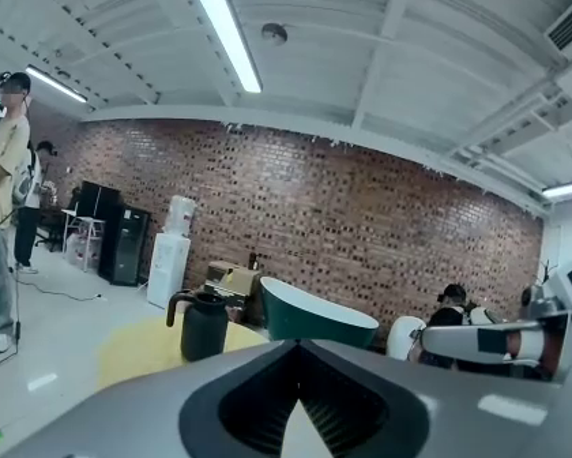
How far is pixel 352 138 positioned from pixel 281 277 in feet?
6.005

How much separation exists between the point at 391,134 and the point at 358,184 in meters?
0.822

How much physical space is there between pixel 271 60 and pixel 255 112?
72.0cm

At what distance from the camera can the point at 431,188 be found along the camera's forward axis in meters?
2.112

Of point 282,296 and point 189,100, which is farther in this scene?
point 189,100

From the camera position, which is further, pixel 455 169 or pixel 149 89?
pixel 149 89

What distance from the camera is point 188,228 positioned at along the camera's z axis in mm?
2325

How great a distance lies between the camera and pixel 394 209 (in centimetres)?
215.5

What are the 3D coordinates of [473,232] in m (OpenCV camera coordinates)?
(2.336, -0.001, 1.991)

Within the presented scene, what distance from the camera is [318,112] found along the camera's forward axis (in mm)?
2379

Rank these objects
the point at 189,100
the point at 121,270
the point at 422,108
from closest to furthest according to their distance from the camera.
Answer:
1. the point at 422,108
2. the point at 121,270
3. the point at 189,100

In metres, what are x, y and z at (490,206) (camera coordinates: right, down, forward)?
(2.688, -0.359, 1.980)

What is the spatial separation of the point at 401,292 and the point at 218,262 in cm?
210.0

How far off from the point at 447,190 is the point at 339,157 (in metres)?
1.400

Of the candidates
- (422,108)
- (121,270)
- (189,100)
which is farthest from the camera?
(189,100)

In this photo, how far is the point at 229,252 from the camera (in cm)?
239.5

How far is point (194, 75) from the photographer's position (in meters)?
2.260

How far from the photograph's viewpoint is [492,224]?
195.8 centimetres

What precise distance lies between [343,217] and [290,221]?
0.598m

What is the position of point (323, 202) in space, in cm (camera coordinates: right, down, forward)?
(41.8, -30.3, 227.7)

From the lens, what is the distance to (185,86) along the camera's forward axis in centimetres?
252.5

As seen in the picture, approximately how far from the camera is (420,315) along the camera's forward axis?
2.008 metres
